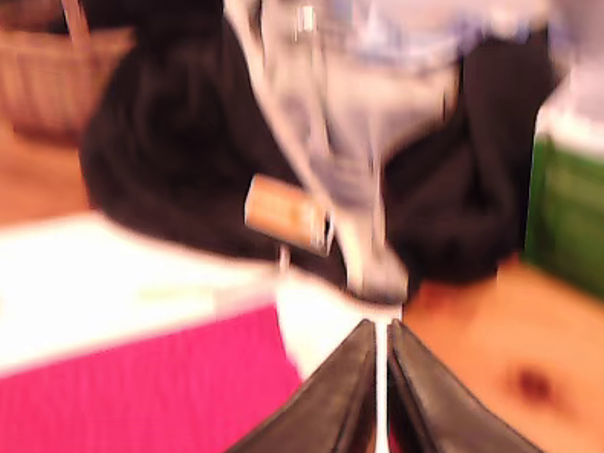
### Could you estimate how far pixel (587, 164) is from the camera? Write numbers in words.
Fifty centimetres.

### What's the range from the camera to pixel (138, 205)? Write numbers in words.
Sixty-five centimetres.

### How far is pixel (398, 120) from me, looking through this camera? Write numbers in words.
Sixty centimetres.

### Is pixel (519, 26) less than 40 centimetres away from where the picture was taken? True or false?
False.

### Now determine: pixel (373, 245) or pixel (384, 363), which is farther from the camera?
Pixel (373, 245).

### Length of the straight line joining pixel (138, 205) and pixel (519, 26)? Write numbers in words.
Forty centimetres.

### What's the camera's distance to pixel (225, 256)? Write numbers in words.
Sixty-one centimetres.

